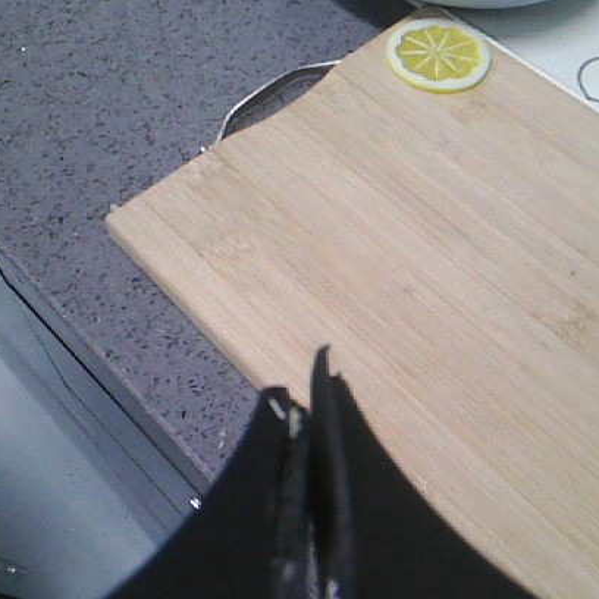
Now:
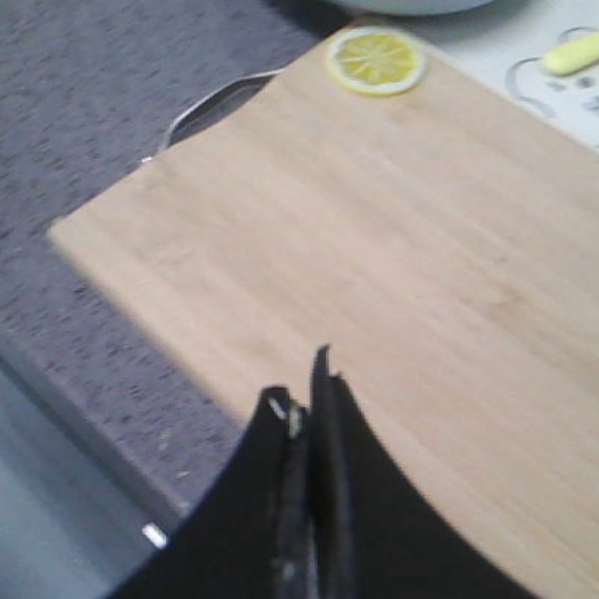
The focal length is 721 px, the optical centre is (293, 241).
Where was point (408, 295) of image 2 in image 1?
[473, 303]
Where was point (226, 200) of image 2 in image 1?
[285, 195]
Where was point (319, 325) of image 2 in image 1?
[380, 331]
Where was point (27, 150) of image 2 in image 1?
[82, 134]
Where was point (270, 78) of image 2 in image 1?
[329, 69]
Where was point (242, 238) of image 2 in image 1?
[302, 235]
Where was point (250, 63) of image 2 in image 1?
[307, 52]
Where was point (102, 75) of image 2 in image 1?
[158, 59]
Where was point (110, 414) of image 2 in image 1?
[169, 407]
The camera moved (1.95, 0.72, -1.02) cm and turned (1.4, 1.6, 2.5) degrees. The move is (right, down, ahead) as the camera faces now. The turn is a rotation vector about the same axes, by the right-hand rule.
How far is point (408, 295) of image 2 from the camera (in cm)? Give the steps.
Match in image 1: (473, 303)
Lens distortion: small
Corrected for the turn = (473, 303) rotated by (-1.4, -1.6, -2.5) degrees = (455, 313)
Disparity in x = 455 - 408 = 47 px
Pixels from centre = 455 - 293 = 162 px
Depth = (focal length * move right - pixels from centre * move ahead) / disparity = (721 * 1.95 - 162 * (-1.02)) / 47 = (1405.95 - (-165.24)) / 47 = 1571.19 / 47 = 33.4 cm
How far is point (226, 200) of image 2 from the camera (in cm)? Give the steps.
Match in image 1: (285, 195)
Lens distortion: small
Corrected for the turn = (285, 195) rotated by (-1.4, -1.6, -2.5) degrees = (263, 213)
Disparity in x = 263 - 226 = 37 px
Pixels from centre = 263 - 293 = -30 px
Depth = (focal length * move right - pixels from centre * move ahead) / disparity = (721 * 1.95 - (-30) * (-1.02)) / 37 = (1405.95 - 30.6) / 37 = 1375.35 / 37 = 37.2 cm
